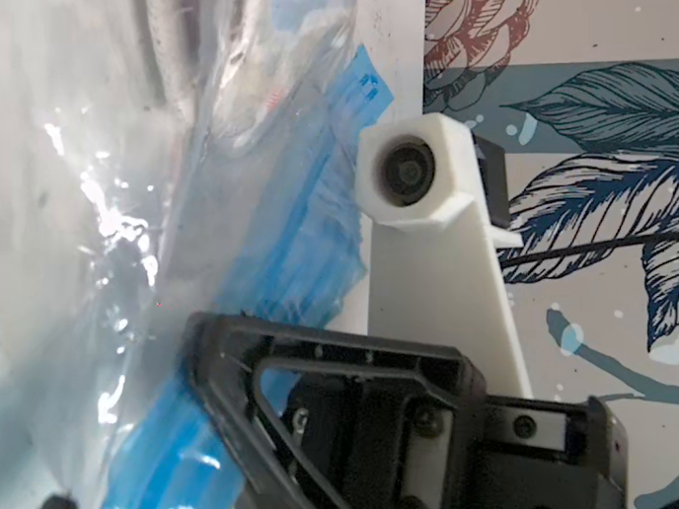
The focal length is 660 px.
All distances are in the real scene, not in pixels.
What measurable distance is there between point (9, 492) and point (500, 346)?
5.58 inches

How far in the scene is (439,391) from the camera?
7.23 inches

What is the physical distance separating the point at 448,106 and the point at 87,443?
659 mm

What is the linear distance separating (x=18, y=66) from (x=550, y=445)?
0.499ft

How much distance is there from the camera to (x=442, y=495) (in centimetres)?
17.7

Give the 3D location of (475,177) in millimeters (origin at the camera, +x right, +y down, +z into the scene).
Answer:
(39, -24, 220)

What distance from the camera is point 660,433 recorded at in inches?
28.84

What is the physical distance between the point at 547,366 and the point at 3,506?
0.68 metres

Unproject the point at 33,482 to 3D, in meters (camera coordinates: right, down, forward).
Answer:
(-0.064, 0.045, 0.134)

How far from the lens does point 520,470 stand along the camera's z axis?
0.18 meters

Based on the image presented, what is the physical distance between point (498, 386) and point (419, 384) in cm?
4.3

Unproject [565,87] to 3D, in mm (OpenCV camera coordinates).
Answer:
(211, -160, 718)

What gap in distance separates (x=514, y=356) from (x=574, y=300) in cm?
54.6

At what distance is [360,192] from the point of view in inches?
8.96

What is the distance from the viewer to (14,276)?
0.12 m

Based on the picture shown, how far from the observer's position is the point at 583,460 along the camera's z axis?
0.611ft

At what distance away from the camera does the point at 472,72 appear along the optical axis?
2.437ft

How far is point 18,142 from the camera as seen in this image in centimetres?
11.5
